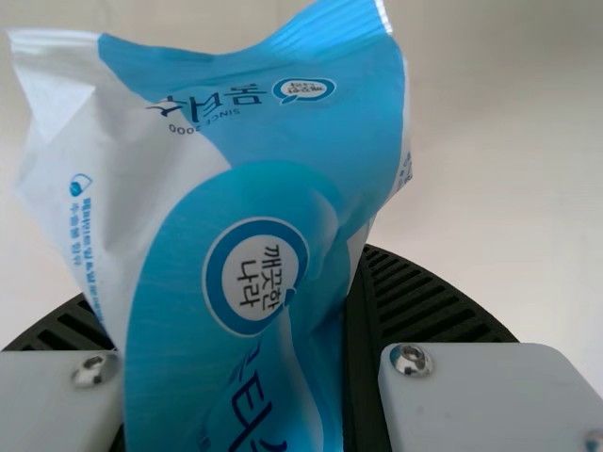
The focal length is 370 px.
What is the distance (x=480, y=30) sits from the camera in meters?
0.186

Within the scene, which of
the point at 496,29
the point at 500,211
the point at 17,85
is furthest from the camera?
the point at 500,211

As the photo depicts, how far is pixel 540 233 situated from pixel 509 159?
5.1 cm

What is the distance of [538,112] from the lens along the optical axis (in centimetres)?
20.0

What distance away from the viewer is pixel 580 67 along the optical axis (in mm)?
198

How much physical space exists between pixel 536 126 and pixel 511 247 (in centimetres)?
7.0

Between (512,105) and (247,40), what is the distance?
0.143 meters

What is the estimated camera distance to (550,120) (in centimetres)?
20.2

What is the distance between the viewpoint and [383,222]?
201 mm

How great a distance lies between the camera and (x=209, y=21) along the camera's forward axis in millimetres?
167

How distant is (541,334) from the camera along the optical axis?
233mm

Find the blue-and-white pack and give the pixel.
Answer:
(254,217)

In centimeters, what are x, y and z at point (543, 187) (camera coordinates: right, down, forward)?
(14.0, -1.9, 21.1)

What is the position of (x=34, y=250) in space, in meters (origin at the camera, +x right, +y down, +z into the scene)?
(-0.129, 0.014, 0.176)

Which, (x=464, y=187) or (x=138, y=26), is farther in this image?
(x=464, y=187)

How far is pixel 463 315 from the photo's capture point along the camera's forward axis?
8.4 cm

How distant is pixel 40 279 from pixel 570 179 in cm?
29.3

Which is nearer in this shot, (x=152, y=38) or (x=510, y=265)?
(x=152, y=38)
